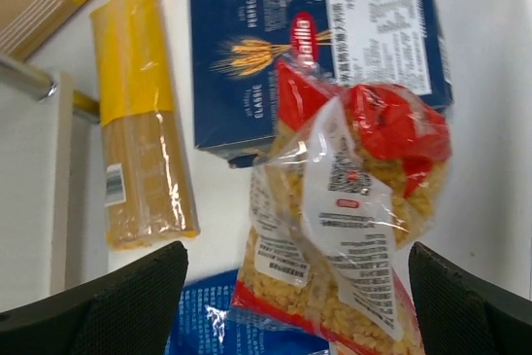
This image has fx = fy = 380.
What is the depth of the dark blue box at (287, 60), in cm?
29.6
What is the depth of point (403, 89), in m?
0.219
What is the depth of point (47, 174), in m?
0.342
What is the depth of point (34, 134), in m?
0.351
